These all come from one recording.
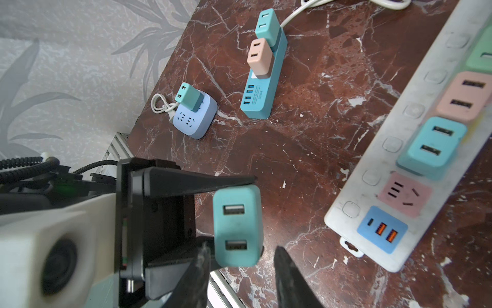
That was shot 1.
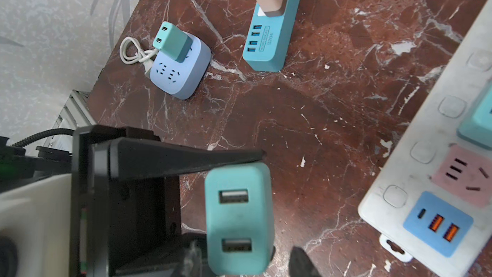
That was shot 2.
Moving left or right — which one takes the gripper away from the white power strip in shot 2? left
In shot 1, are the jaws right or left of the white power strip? left
